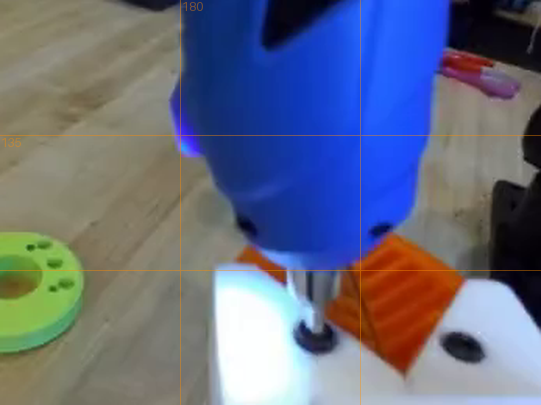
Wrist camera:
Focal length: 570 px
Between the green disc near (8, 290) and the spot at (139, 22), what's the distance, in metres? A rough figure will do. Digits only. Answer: 0.52
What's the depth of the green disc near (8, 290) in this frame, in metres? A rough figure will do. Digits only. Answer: 0.34
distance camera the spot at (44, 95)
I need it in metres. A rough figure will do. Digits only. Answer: 0.55
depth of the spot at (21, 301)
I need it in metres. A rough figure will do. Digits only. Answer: 0.32
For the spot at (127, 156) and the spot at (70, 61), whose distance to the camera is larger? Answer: spot at (70, 61)
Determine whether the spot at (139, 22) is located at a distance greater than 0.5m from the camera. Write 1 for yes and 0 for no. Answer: 1
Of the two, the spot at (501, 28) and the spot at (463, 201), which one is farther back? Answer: spot at (501, 28)
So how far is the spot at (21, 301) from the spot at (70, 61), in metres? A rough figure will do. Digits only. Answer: 0.39
